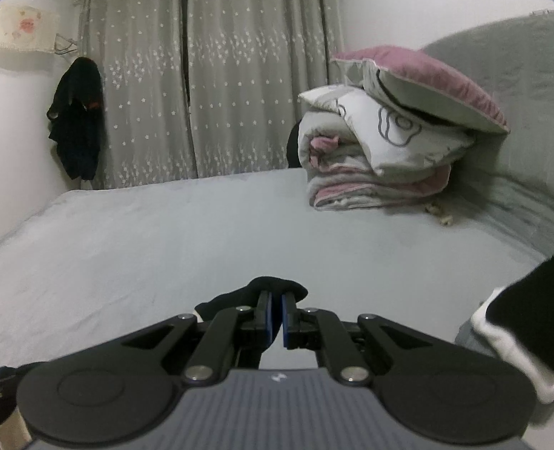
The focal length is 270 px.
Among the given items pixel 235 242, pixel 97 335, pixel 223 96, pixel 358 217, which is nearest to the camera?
pixel 97 335

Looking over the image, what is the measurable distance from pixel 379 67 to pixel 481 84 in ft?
1.36

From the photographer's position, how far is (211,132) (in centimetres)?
208.0

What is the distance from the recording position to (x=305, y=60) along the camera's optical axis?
188.2 cm

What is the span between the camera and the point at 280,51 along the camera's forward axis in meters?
1.85

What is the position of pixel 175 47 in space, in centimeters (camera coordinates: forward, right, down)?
(175.4, -85.2, -150.1)

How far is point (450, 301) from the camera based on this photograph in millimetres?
337

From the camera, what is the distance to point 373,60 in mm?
586

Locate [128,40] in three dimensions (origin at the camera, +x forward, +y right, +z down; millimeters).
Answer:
(1661, -1305, -1645)

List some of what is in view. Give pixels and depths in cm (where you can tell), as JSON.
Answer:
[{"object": "folded black-and-white garment", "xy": [518, 317]}, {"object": "curtains", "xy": [239, 84], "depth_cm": 194.9}, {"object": "pink-edged pillow", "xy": [435, 92], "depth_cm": 45.8}, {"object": "grey headboard", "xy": [518, 120]}, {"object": "dark garment", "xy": [78, 120], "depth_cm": 161.9}]

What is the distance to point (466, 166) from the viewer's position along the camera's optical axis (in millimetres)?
647

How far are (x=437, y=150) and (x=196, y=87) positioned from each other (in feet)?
6.38

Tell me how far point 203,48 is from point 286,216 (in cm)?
189.8

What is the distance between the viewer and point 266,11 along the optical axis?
1.70m

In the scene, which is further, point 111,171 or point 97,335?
point 111,171

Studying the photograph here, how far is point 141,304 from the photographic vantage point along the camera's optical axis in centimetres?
39.4

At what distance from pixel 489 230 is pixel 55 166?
2.81 meters

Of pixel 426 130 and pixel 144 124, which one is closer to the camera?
pixel 426 130
